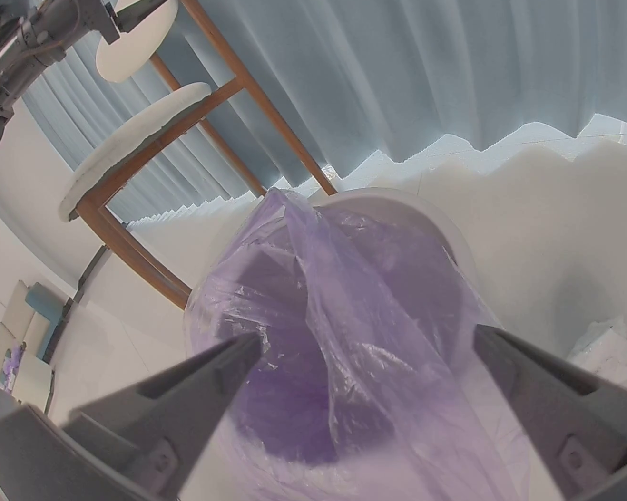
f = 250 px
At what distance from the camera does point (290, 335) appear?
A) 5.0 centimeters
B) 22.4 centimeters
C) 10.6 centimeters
B
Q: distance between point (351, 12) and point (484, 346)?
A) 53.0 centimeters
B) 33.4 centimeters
A
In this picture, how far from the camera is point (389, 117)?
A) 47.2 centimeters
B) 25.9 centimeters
A
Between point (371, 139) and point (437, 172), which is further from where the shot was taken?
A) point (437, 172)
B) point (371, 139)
B
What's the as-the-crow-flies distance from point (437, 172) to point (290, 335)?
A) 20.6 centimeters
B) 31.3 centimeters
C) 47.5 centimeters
C
